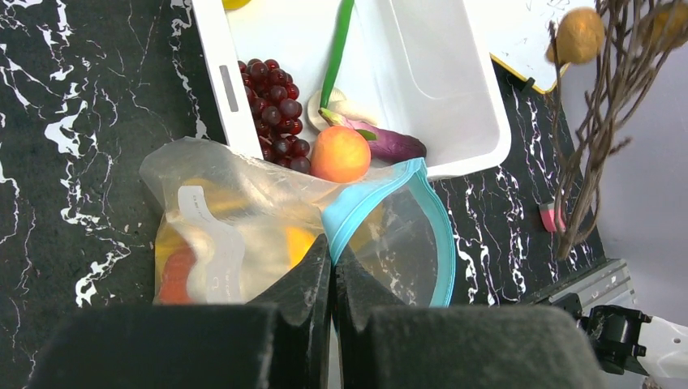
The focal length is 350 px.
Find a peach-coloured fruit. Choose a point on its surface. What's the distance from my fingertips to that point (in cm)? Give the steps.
Where the fingertips would meet: pixel (333, 242), depth ≈ 14.9 cm
Peach-coloured fruit: pixel (340, 160), depth ≈ 38.3 cm
Forward = object depth - fingertip depth = 38.3 - 14.9 = 23.4 cm
Right of the fingertips ≈ 0.5 cm
Down from the fingertips ≈ -6.0 cm
Straight-line distance = √(forward² + right² + down²) = √(23.4² + 0.5² + (-6.0)²) = 24.2 cm
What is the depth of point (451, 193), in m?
0.547
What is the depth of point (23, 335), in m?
0.299
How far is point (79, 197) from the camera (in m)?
0.331
